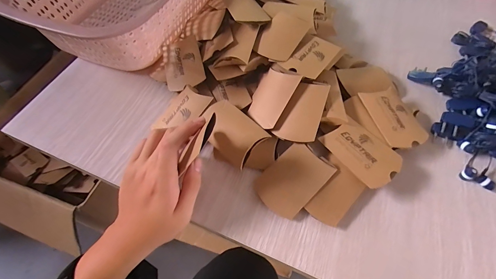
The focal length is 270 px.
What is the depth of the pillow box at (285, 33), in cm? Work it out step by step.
Edges: (296, 16), (266, 57)
True span ≈ 7.2 cm
Span in the image = √((296 − 266)² + (57 − 16)²) = 51 px
Distance from the camera = focal length × true span ÷ span in the image = 270 × 7.2 ÷ 51 = 38.1 cm
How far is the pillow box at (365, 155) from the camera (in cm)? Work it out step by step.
Edges: (333, 130), (391, 179)
True span ≈ 8.9 cm
Span in the image = √((391 − 333)² + (179 − 130)²) = 76 px
Distance from the camera = focal length × true span ÷ span in the image = 270 × 8.9 ÷ 76 = 31.6 cm
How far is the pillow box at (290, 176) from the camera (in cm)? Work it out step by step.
Edges: (316, 155), (267, 208)
True span ≈ 8.2 cm
Span in the image = √((316 − 267)² + (208 − 155)²) = 72 px
Distance from the camera = focal length × true span ÷ span in the image = 270 × 8.2 ÷ 72 = 30.8 cm
